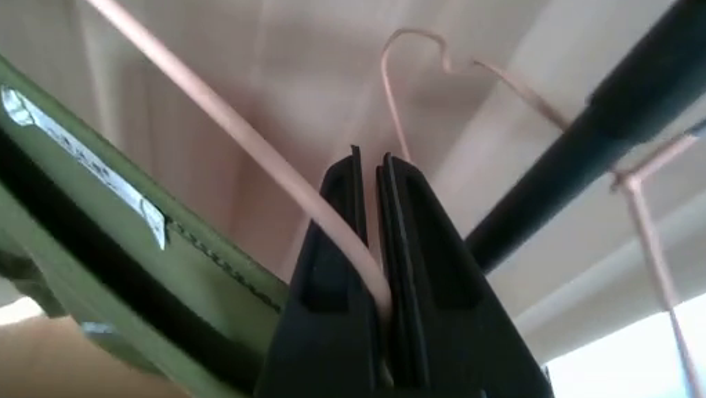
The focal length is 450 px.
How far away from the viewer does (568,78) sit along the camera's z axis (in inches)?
19.40

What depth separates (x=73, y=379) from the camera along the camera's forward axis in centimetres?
85.9

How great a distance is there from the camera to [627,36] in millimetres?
449

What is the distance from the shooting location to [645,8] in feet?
1.382

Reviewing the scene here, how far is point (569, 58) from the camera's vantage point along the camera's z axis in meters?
0.471

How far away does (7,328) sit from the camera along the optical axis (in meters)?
0.864
